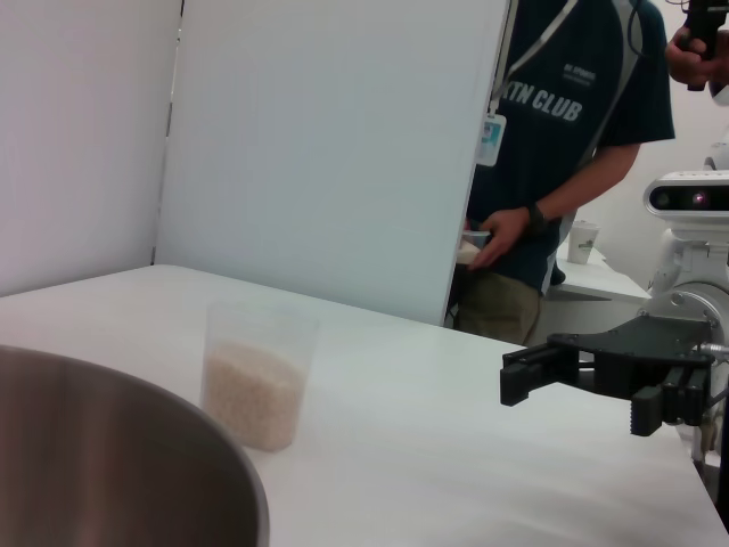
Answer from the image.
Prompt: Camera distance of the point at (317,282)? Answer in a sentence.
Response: The camera is 0.860 metres from the point at (317,282).

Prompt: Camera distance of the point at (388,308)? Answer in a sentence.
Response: The camera is 0.840 metres from the point at (388,308).

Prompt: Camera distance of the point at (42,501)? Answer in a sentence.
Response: The camera is 0.313 metres from the point at (42,501).

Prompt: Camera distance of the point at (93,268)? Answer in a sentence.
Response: The camera is 0.789 metres from the point at (93,268).

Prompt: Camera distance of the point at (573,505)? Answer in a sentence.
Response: The camera is 0.419 metres from the point at (573,505).

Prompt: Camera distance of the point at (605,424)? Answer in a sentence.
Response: The camera is 0.566 metres from the point at (605,424).

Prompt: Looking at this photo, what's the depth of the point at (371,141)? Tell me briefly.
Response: 0.814 metres or so.

